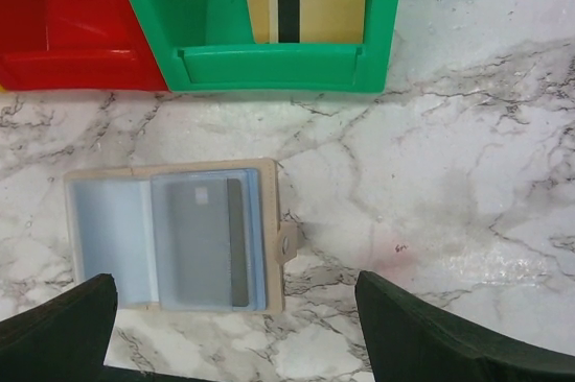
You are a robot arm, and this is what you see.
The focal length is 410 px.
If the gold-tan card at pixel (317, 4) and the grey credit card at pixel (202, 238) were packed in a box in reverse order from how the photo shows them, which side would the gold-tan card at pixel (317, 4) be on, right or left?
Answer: Left
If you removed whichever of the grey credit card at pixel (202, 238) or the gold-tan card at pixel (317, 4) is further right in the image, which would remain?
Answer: The grey credit card
